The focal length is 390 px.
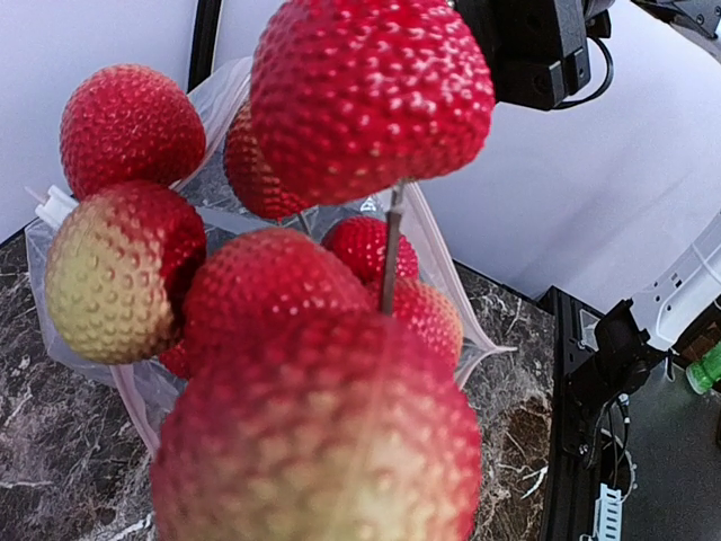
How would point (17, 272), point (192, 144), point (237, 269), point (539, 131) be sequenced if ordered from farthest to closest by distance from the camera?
point (539, 131)
point (17, 272)
point (192, 144)
point (237, 269)

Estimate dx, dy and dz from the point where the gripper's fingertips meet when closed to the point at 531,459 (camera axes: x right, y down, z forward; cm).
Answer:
(19.6, 15.2, 26.8)

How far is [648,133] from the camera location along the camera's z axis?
0.407 meters

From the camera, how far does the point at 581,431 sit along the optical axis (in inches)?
15.15

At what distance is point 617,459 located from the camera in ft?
1.239

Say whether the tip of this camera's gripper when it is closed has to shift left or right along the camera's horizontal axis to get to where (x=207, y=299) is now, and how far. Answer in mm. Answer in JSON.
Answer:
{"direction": "left", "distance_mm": 25}

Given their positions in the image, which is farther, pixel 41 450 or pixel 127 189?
pixel 41 450

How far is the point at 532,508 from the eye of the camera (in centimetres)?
31.8

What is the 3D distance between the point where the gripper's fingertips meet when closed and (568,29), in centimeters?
15.9

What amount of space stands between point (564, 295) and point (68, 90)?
0.825 m

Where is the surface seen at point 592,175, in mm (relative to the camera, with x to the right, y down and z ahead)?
(353, -141, 479)

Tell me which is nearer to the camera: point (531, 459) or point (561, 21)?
point (561, 21)

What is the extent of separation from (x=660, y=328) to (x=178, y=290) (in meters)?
0.424

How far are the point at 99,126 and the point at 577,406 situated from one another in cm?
52.5

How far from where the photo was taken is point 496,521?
0.991ft

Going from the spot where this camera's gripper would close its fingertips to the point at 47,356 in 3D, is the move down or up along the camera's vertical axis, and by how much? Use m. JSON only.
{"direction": "down", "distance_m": 0.029}

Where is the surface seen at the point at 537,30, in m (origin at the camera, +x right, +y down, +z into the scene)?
(0.067, -0.087, 0.109)

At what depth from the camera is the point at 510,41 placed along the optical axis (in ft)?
0.396

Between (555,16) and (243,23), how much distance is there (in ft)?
1.984

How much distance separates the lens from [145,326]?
0.059m

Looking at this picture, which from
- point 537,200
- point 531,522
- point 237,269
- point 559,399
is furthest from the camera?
point 537,200

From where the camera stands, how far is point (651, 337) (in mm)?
308

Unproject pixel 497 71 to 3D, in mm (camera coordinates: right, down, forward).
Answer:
(58, -79, 132)

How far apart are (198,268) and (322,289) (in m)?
0.025

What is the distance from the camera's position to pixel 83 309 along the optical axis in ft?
0.172

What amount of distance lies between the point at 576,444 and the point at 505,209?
1.180 ft
